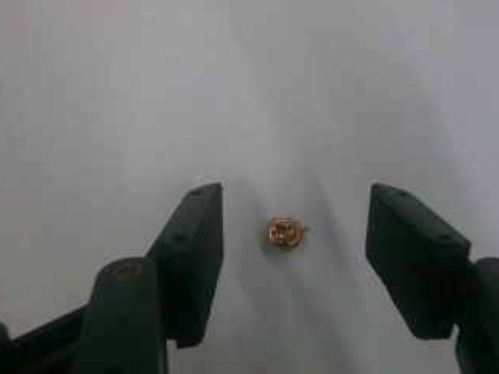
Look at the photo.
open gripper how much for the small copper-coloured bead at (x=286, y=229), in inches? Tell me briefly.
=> The width of the small copper-coloured bead at (x=286, y=229) is 0.5in.
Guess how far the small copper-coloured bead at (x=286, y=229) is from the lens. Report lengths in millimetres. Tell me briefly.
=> Seen from the camera, the small copper-coloured bead at (x=286, y=229) lies at a depth of 123mm.
